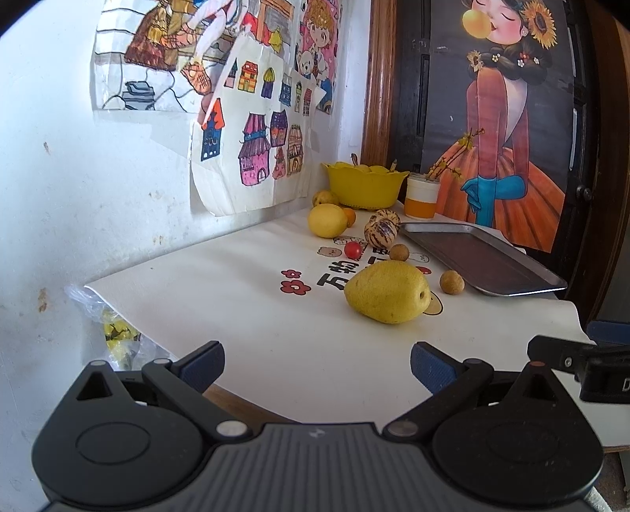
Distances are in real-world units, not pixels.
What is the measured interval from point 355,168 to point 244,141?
11.48 inches

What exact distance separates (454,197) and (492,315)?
784 millimetres

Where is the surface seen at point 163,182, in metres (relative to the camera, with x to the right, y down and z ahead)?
(-0.161, -0.095, 0.265)

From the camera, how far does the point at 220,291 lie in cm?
24.0

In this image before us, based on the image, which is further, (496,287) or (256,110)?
(256,110)

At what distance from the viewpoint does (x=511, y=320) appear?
0.847ft

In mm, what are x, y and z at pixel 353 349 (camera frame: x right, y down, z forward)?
(27, 57, 208)

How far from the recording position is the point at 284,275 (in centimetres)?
31.2

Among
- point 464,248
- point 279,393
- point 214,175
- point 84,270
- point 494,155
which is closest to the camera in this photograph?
point 279,393

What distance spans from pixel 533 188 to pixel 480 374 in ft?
3.537

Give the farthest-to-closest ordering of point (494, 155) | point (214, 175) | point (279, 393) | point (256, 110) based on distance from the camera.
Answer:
point (494, 155) → point (256, 110) → point (214, 175) → point (279, 393)

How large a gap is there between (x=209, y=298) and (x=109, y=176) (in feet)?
0.477

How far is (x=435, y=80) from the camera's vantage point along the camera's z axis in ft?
2.570

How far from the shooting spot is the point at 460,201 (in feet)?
3.021

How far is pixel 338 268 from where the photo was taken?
0.347 metres

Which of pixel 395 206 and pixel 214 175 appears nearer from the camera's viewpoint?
pixel 214 175

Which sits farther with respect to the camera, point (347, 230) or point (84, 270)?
point (347, 230)

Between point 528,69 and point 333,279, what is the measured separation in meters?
1.087

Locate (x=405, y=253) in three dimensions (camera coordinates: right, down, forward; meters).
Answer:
(0.118, -0.026, 0.378)

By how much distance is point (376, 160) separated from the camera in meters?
0.766

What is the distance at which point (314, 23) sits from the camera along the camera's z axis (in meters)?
0.450

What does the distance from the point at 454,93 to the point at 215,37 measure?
2.828 ft

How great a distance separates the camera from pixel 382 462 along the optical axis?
0.151 feet
